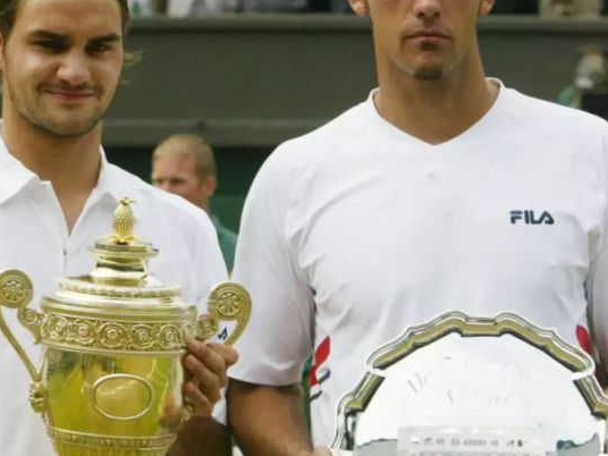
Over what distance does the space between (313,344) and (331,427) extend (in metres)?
0.34

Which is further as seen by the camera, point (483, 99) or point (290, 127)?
point (290, 127)

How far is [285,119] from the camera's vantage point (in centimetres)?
1512

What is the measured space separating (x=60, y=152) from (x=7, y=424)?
0.50m

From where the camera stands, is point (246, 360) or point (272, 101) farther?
point (272, 101)

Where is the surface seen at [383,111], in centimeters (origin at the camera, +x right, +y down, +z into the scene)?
(15, -22, 373)

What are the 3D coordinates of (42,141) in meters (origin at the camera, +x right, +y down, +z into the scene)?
(-0.47, -0.16, 3.58)

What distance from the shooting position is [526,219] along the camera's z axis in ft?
11.7

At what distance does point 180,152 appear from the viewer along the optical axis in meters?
7.45

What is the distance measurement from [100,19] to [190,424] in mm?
744

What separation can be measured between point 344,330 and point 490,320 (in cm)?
30

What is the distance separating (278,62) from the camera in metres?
15.0

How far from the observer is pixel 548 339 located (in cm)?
342

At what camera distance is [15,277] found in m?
3.28

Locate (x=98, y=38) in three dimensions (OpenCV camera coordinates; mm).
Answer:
(-358, -330, 3480)

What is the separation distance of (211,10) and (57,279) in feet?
38.3

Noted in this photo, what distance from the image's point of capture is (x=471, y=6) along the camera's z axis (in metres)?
3.57

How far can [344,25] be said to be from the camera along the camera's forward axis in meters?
14.8

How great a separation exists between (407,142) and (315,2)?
37.4ft

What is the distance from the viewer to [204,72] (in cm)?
1508
